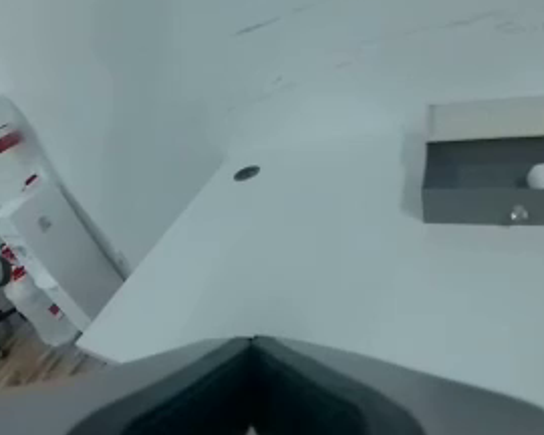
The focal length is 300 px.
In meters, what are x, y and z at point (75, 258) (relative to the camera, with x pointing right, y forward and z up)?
(-0.817, 1.134, -0.187)

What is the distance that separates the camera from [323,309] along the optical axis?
330 mm

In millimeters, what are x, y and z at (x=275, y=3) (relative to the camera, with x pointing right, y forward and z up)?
(10, 505, 413)

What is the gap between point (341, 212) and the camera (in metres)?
0.452

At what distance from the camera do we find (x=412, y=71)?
0.518m

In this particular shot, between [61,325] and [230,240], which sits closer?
[230,240]

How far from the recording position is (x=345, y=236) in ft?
1.341

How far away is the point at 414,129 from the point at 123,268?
1268mm

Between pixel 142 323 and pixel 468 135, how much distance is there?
0.526m

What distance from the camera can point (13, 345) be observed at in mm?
1453

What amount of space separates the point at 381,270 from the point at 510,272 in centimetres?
13.8

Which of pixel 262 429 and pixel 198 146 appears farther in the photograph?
pixel 198 146

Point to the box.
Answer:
(516,182)

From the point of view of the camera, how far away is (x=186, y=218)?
0.604 metres

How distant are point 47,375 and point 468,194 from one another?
5.819 feet

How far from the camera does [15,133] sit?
88.8 cm

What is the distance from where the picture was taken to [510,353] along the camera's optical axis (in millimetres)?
215

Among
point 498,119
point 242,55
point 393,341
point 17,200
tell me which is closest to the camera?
point 393,341
